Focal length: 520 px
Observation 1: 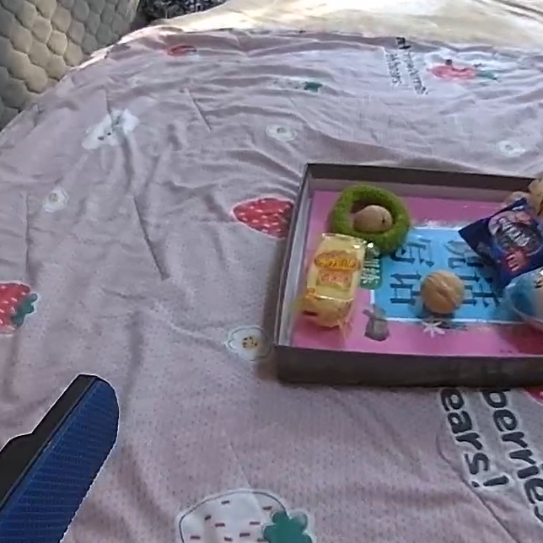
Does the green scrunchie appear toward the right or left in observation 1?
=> right
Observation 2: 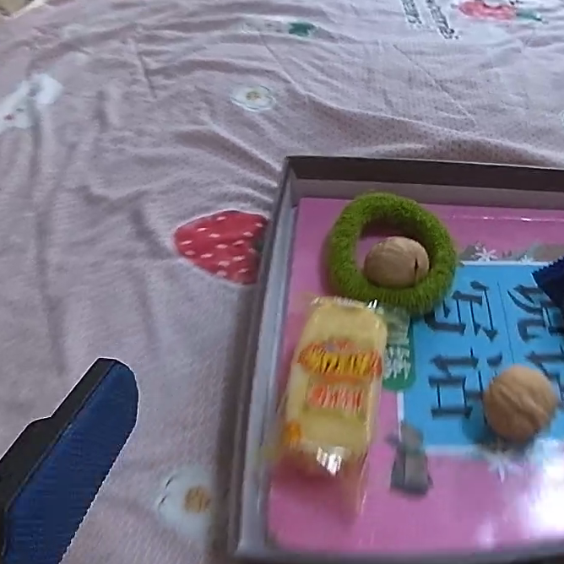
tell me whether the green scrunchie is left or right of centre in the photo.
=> right
